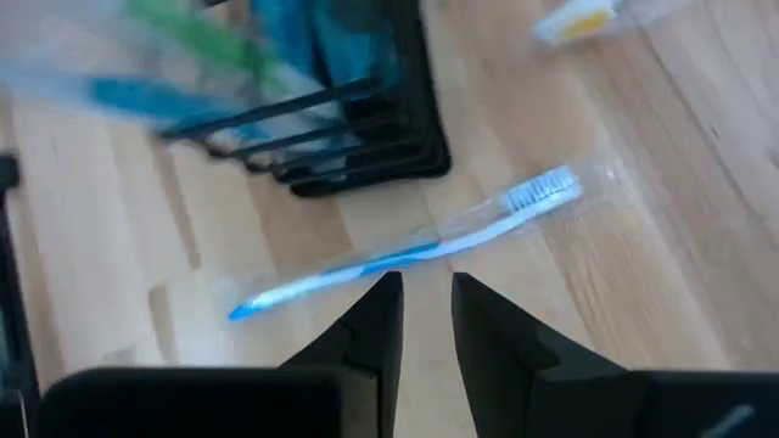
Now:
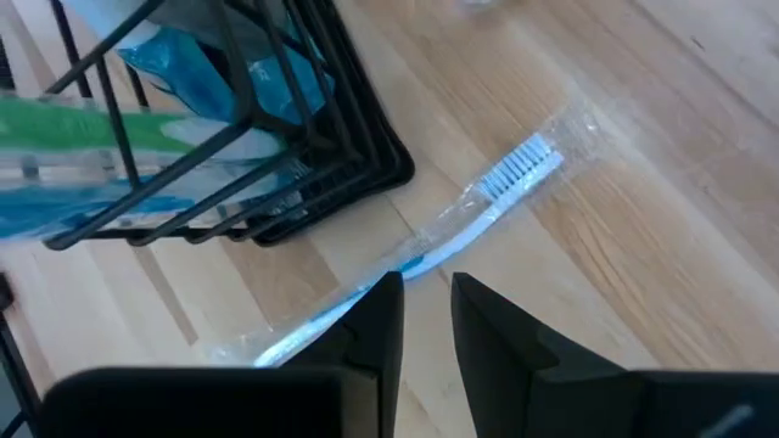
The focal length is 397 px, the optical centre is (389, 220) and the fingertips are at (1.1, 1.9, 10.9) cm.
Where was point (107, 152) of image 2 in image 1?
[234, 72]
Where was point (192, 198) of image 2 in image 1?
[271, 135]
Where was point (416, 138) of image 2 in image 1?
[459, 141]
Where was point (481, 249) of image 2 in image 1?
[490, 251]
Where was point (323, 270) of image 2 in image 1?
[340, 233]
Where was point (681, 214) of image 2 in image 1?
[663, 265]
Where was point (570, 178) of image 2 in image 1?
[581, 211]
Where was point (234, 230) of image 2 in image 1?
[280, 174]
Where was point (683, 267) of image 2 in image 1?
[653, 309]
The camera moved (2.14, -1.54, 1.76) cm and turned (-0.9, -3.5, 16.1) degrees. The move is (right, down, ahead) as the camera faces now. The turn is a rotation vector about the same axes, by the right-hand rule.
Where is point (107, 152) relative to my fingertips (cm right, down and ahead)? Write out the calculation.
Same point in image 1: (234, 72)
Lens distortion: small
Without the rotation = (234, 72) rotated by (0.9, 3.5, -16.1) degrees = (226, 113)
Shift in x = 226 - 107 = 119 px
Pixels from centre = 226 - 389 = -163 px
Depth = (focal length * move right - pixels from centre * move ahead) / shift = (397 * 2.14 - (-163) * 1.76) / 119 = (849.58 - (-286.88)) / 119 = 1136.46 / 119 = 9.6 cm
Right of the camera = (x - centre x) * depth / focal length = (107 - 389) * 9.6 / 397 = -6.8 cm
Down from the camera = (y - centre y) * depth / focal length = (152 - 220) * 9.6 / 397 = -1.6 cm
Offset = (right, down, depth) - fingertips = (-6.8, -1.6, 9.6) - (1.1, 1.9, 10.9) = (-7.9, -3.5, -1.3) cm
Between the fingers? no
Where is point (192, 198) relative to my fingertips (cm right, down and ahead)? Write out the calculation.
Same point in image 1: (271, 135)
Lens distortion: small
Without the rotation = (271, 135) rotated by (0.9, 3.5, -16.1) degrees = (277, 162)
Shift in x = 277 - 192 = 85 px
Pixels from centre = 277 - 389 = -112 px
Depth = (focal length * move right - pixels from centre * move ahead) / shift = (397 * 2.14 - (-112) * 1.76) / 85 = (849.58 - (-197.12)) / 85 = 1046.7 / 85 = 12.3 cm
Right of the camera = (x - centre x) * depth / focal length = (192 - 389) * 12.3 / 397 = -6.1 cm
Down from the camera = (y - centre y) * depth / focal length = (198 - 220) * 12.3 / 397 = -0.7 cm
Offset = (right, down, depth) - fingertips = (-6.1, -0.7, 12.3) - (1.1, 1.9, 10.9) = (-7.2, -2.6, 1.4) cm
Between the fingers? no
